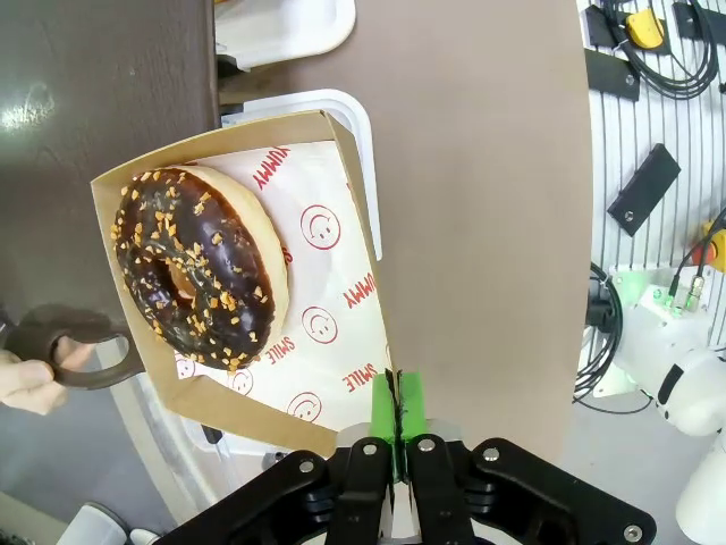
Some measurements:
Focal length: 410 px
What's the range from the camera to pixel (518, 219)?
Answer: About 427 millimetres.
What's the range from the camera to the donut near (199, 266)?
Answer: About 138 millimetres.
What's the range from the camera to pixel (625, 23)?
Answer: About 429 millimetres.
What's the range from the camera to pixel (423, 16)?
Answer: About 364 millimetres.
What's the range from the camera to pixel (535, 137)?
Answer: About 397 millimetres.
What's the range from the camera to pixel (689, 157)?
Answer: About 503 millimetres.
